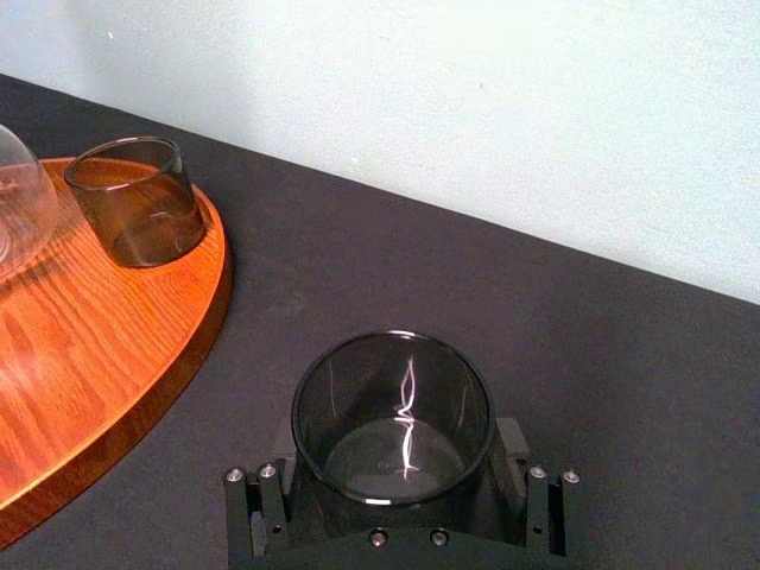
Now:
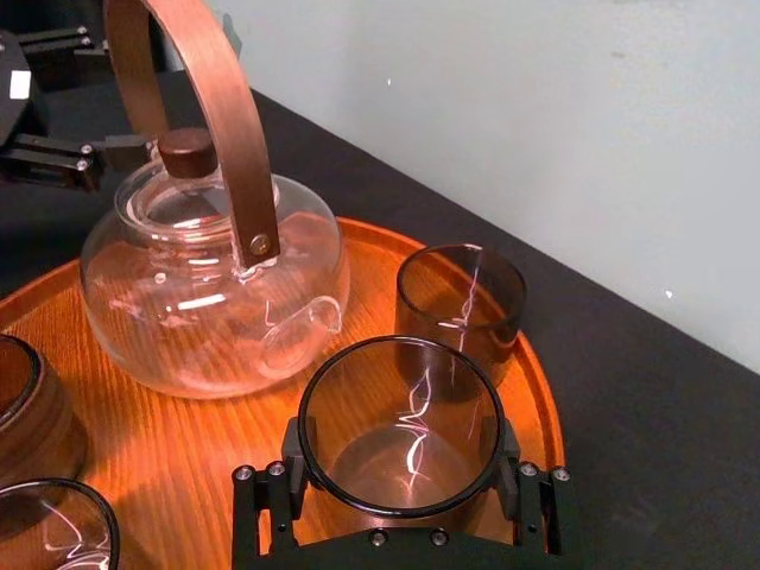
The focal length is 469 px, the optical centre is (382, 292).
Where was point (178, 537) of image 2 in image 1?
out of view
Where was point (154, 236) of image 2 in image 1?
out of view
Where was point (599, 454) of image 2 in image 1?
[278, 283]
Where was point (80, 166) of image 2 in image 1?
out of view
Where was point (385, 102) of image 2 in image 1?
[116, 60]
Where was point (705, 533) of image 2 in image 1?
[347, 311]
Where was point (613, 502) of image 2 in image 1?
[280, 310]
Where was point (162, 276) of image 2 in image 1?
out of view
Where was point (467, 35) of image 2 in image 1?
out of view
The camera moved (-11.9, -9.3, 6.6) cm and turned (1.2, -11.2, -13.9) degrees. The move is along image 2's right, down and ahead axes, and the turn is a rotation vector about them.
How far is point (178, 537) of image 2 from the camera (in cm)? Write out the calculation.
Match in image 1: out of view, so can't triangulate
Depth by eye ≈ 20.2 cm
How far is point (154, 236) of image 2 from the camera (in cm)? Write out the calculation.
Match in image 1: out of view, so can't triangulate
Depth by eye ≈ 21.5 cm
